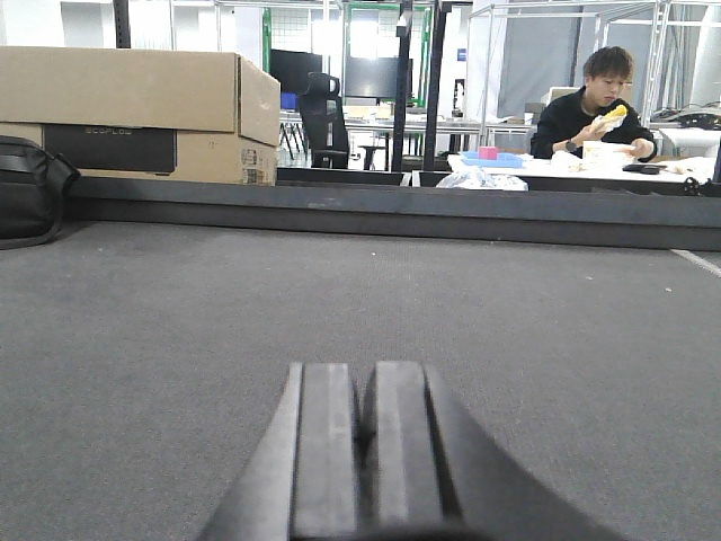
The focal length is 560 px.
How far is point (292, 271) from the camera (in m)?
0.767
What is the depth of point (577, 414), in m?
0.442
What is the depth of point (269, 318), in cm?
60.6
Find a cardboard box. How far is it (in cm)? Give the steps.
Pixel: (176, 115)
Edges: (136, 177), (141, 50)
Span in pixels = √((141 - 136)² + (177 - 50)²) = 127 px
Actual span ≈ 21.9 cm
Depth = focal length × actual span / span in pixels = 560 × 21.9 / 127 = 96.6 cm
